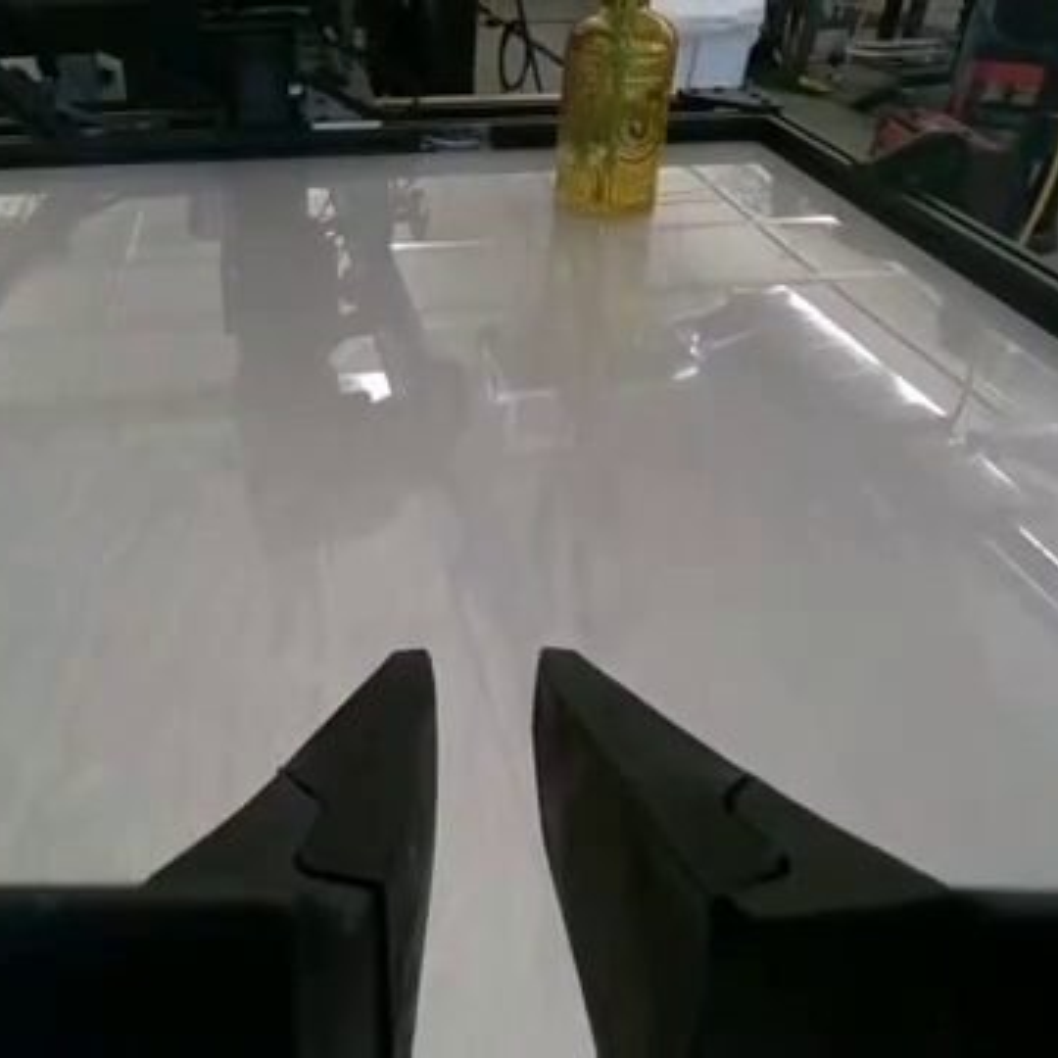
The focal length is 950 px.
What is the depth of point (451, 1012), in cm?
18.7
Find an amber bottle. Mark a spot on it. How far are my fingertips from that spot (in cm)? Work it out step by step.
Where the fingertips would meet: pixel (491, 697), depth ≈ 10.9 cm
Amber bottle: pixel (615, 113), depth ≈ 54.2 cm
Ahead = object depth - fingertip depth = 54.2 - 10.9 = 43.3 cm
Right of the fingertips ≈ 11.3 cm
Down from the fingertips ≈ -26.1 cm
Straight-line distance = √(ahead² + right² + down²) = √(43.3² + 11.3² + (-26.1)²) = 51.8 cm
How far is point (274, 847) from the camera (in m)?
0.062
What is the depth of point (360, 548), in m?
0.303
